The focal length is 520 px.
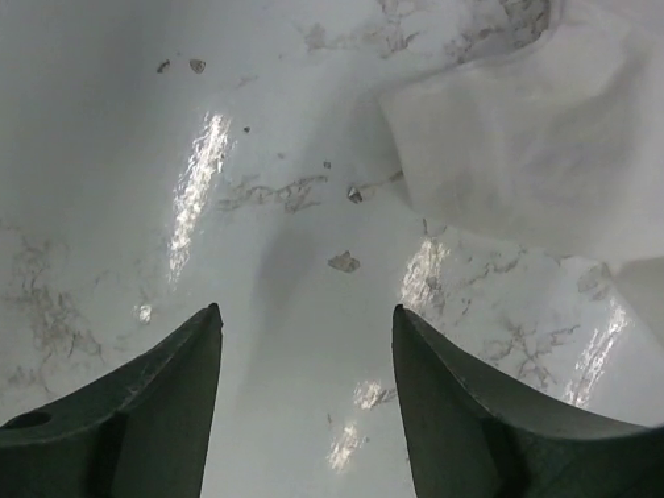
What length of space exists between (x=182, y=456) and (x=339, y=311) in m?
0.096

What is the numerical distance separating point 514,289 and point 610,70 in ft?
0.267

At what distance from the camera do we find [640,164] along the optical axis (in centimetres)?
17.3

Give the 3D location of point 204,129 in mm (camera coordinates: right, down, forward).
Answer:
(-45, -42, 179)

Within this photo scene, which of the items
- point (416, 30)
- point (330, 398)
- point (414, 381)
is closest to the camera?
point (414, 381)

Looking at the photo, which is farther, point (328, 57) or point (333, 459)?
point (333, 459)

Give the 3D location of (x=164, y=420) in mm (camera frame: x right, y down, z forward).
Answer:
(-30, 31, 90)

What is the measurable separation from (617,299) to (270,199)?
13.3 centimetres

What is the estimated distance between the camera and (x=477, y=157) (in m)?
0.182

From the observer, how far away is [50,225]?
0.183 m

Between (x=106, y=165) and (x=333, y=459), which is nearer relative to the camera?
(x=106, y=165)

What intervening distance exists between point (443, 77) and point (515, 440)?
143 mm

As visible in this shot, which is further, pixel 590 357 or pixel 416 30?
pixel 590 357

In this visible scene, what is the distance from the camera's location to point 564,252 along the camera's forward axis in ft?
0.618

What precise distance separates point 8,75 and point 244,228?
98 mm

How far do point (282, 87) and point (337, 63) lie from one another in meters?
0.021

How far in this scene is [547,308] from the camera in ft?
0.635

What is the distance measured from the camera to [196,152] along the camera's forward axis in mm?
180

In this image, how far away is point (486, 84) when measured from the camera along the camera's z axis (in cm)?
17.8

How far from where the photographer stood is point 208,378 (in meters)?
0.129

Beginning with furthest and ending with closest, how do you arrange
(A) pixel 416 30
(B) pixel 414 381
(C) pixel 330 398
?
(C) pixel 330 398 > (A) pixel 416 30 > (B) pixel 414 381

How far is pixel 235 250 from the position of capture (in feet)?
0.611

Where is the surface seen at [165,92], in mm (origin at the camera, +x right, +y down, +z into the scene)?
(-58, -54, 176)
